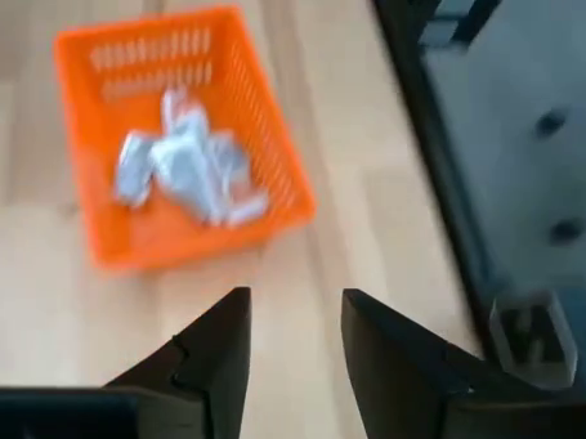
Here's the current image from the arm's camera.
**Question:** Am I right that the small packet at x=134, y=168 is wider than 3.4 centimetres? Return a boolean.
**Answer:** False

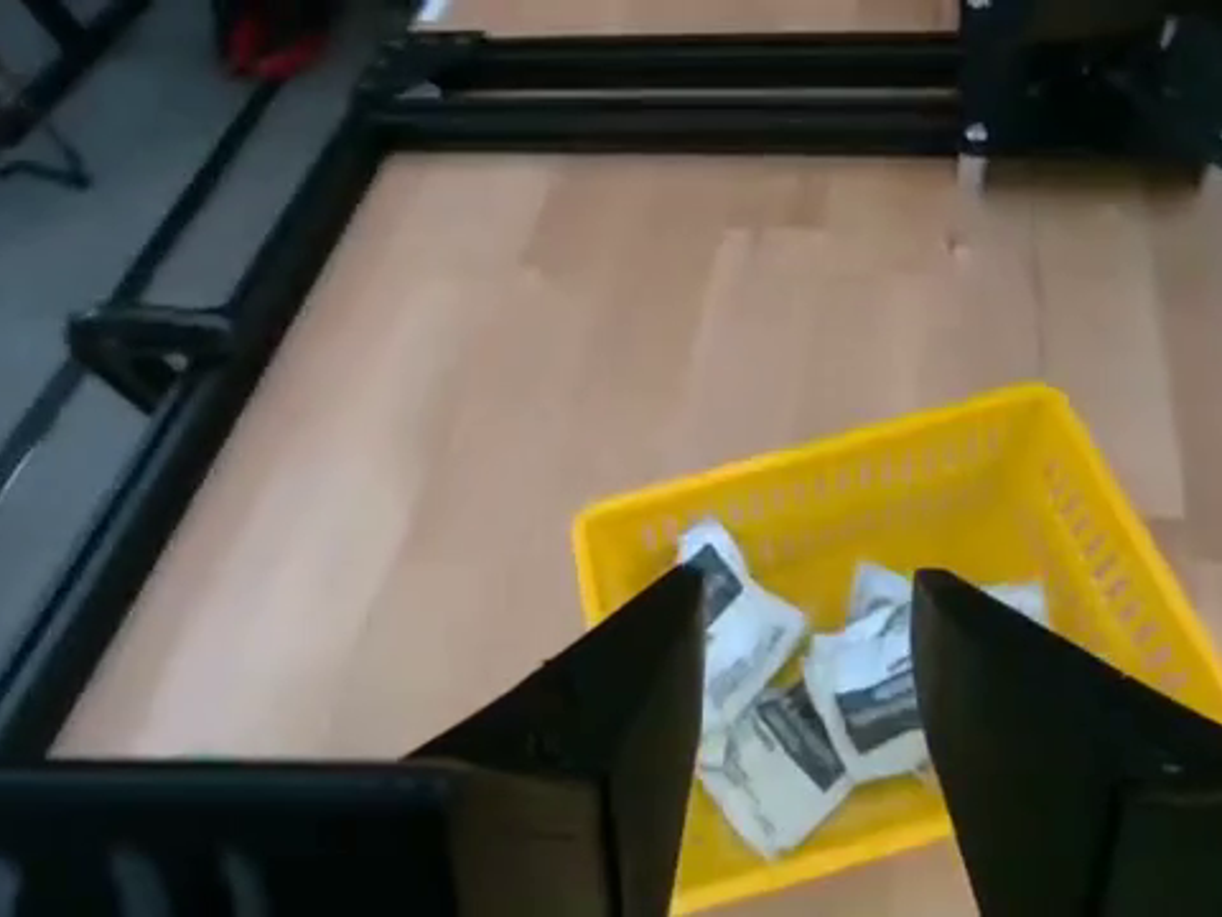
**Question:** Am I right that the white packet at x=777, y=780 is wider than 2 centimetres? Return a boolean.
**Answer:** True

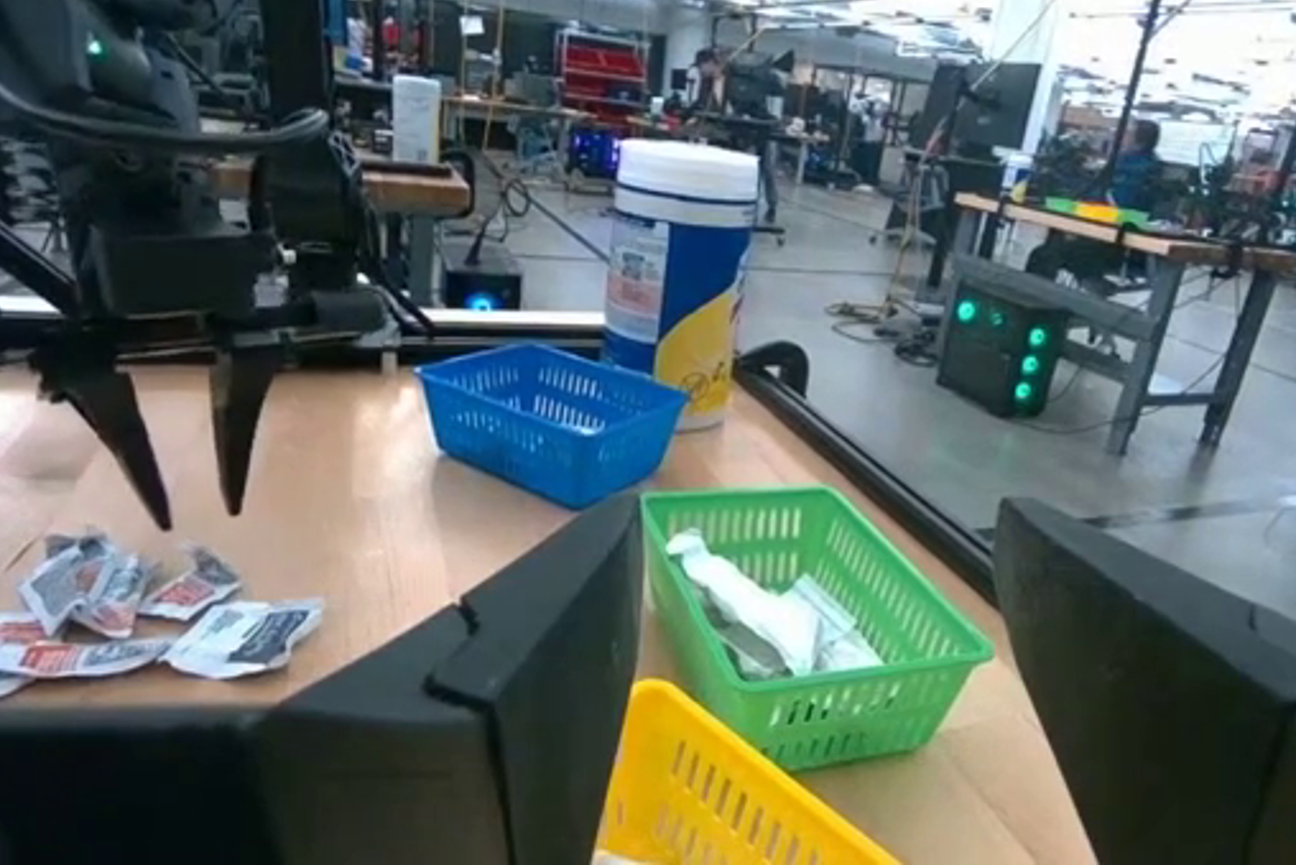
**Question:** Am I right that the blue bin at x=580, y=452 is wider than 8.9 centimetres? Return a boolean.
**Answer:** True

